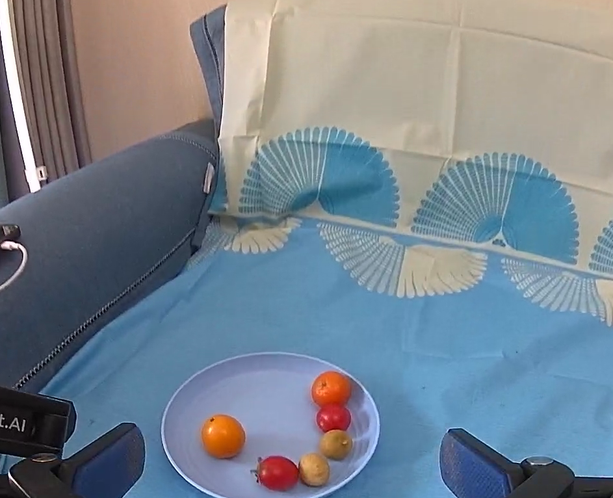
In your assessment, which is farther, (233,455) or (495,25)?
(495,25)

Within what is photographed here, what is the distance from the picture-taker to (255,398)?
451 mm

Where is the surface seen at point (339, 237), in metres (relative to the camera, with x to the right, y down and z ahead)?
(0.048, -0.017, 0.719)

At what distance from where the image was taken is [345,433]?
0.390 metres

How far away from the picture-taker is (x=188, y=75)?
0.980 m

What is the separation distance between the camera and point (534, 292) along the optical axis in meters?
0.619

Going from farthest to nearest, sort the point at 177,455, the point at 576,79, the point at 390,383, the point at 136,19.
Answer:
the point at 136,19 > the point at 576,79 > the point at 390,383 > the point at 177,455

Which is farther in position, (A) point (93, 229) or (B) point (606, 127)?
(B) point (606, 127)

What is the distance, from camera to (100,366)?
1.619ft

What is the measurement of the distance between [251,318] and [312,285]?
0.098 m

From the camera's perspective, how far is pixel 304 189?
757mm

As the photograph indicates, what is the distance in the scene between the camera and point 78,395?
17.74 inches

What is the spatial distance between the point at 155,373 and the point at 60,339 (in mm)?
113

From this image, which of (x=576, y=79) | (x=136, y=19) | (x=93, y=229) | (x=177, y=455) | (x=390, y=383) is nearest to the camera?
(x=177, y=455)

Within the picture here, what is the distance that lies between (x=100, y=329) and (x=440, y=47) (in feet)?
2.024

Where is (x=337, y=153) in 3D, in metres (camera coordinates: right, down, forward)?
(0.048, -0.148, 0.744)

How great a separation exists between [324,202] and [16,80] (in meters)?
0.630

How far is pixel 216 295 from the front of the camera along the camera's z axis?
0.622 metres

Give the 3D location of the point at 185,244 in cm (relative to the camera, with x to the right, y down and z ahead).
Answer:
(-18.5, -1.0, 73.7)

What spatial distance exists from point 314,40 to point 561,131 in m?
0.402

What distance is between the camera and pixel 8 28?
2.367ft

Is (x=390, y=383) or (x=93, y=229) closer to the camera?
(x=390, y=383)

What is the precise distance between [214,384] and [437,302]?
30.9cm
